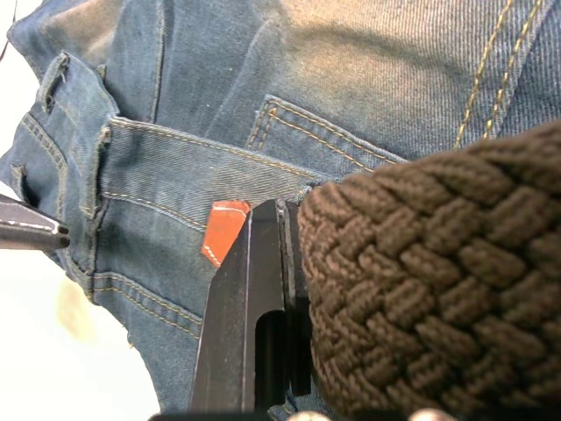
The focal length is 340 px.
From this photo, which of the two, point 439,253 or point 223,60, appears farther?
point 223,60

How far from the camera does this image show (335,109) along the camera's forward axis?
11.8cm

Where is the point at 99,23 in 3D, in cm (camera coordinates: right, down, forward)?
(-11.5, -11.7, 21.8)

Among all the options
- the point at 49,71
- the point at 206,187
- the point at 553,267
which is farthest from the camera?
the point at 49,71

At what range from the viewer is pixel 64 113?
217 millimetres

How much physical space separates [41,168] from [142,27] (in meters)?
0.119

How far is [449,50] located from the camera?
0.100 metres

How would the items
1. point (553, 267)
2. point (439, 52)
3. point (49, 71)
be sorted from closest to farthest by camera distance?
1. point (553, 267)
2. point (439, 52)
3. point (49, 71)

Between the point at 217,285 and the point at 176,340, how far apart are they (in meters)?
0.082

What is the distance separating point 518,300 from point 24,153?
0.293m

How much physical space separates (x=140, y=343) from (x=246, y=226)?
0.112 meters

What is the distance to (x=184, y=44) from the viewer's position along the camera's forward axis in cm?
16.1

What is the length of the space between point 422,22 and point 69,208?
184 millimetres

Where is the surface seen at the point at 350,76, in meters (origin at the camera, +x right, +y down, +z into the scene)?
(0.024, -0.044, 0.118)

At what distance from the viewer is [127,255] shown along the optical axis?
158 millimetres

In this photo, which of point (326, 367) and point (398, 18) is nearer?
point (326, 367)

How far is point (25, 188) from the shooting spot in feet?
0.790

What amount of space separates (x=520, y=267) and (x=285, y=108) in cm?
9.7

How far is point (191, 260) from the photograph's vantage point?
0.133 meters

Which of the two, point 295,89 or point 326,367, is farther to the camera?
point 295,89

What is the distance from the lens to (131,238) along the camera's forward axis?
15.5 cm

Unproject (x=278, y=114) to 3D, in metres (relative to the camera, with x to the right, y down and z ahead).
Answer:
(0.000, -0.034, 0.128)

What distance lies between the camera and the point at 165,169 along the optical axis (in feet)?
0.482
